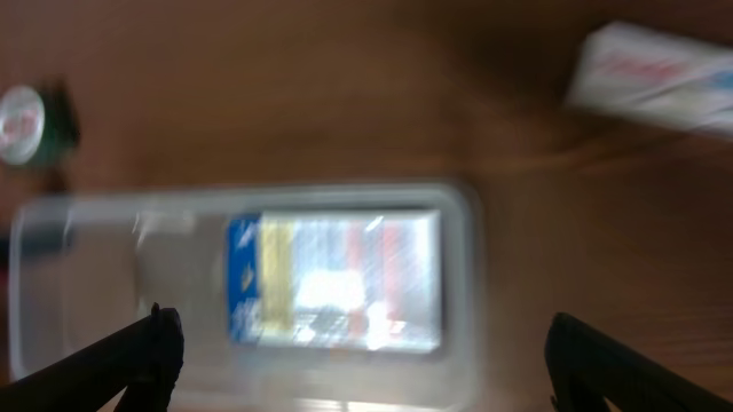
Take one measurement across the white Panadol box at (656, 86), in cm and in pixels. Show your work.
True span: about 6.9 cm
Endpoints: (648, 123), (668, 35)
Span in the image = sqrt((668 - 648)^2 + (123 - 35)^2) = 90 px
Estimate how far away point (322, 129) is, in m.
0.330
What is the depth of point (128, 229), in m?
0.363
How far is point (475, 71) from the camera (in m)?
0.308
